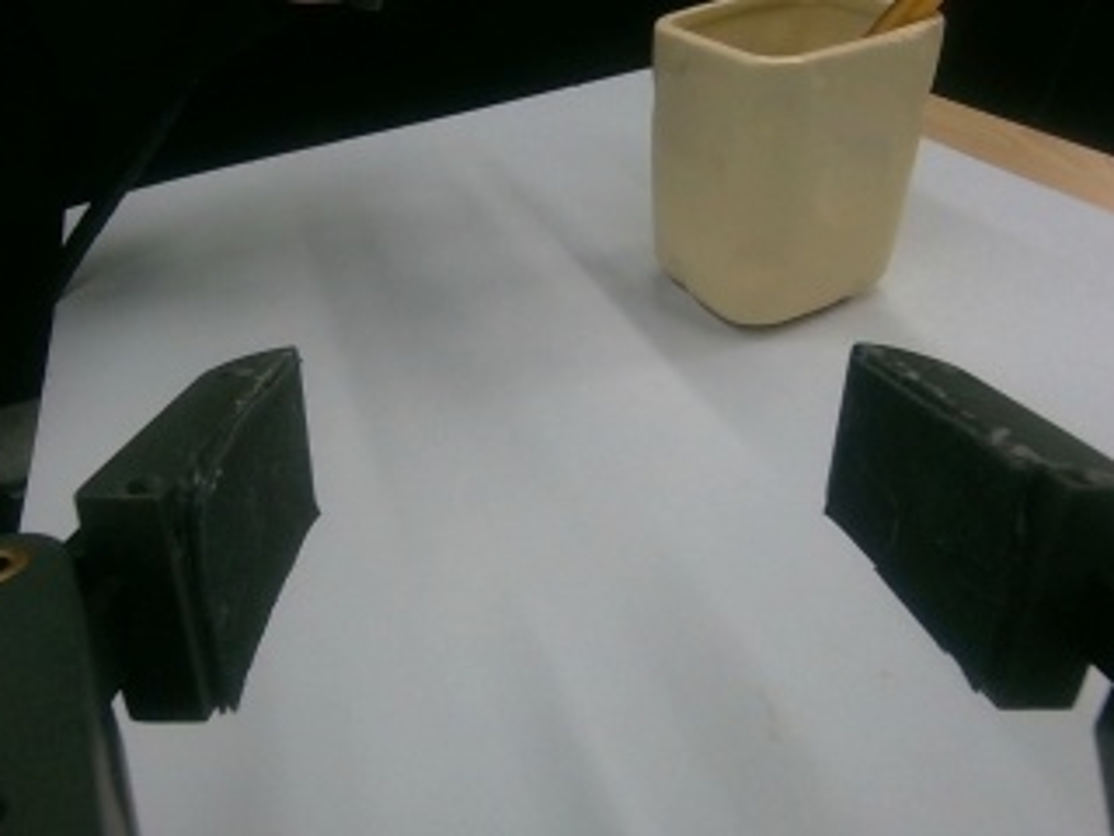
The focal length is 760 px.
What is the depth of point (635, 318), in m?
0.34
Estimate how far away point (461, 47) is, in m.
0.57
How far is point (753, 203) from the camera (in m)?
0.28
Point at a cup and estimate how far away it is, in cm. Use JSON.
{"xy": [788, 109], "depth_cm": 25.3}
